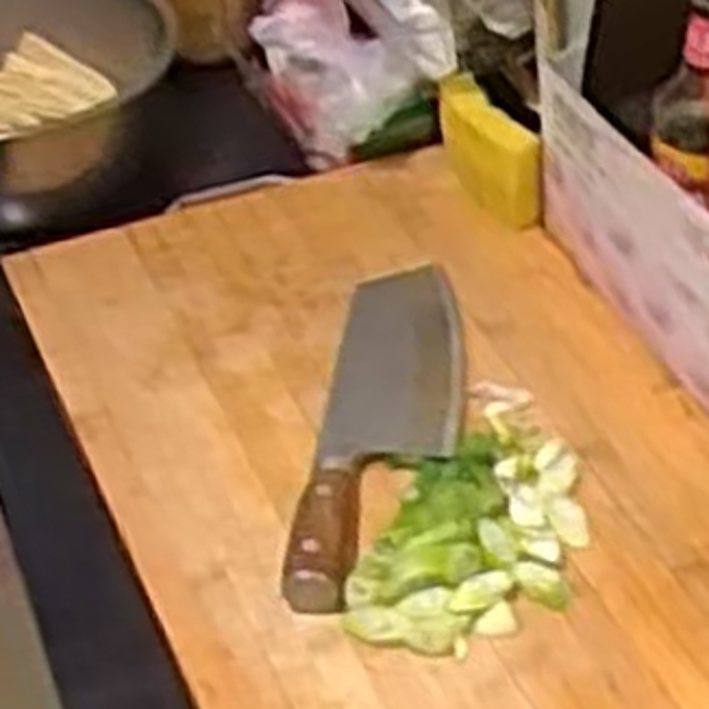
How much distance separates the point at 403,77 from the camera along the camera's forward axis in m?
1.056

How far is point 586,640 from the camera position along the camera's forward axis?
0.792 meters

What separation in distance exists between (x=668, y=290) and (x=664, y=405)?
2.53 inches

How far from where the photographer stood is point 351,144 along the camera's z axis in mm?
1088

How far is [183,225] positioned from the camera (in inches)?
42.11

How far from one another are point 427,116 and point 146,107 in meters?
0.184

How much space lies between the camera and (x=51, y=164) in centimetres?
106.8

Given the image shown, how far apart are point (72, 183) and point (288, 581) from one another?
14.95 inches

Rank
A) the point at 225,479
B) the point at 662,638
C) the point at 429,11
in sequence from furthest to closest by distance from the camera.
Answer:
the point at 429,11 → the point at 225,479 → the point at 662,638

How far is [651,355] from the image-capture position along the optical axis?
37.14 inches

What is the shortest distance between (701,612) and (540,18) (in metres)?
0.392

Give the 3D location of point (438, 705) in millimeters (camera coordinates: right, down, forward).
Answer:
(40, 168, 774)

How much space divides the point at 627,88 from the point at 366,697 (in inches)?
15.76

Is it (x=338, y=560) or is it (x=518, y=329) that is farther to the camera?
(x=518, y=329)

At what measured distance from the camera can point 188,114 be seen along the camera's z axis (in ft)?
3.627

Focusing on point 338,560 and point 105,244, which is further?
point 105,244

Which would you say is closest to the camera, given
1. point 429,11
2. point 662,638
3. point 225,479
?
point 662,638

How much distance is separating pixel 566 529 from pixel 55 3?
56.1cm

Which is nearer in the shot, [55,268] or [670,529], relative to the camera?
[670,529]

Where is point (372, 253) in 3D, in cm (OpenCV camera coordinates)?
(1.2, -6.2, 102.7)

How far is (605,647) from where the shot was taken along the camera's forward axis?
2.588ft

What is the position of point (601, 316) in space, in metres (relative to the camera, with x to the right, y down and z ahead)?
(0.145, -0.022, 0.970)

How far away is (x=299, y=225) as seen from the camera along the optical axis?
1073 millimetres
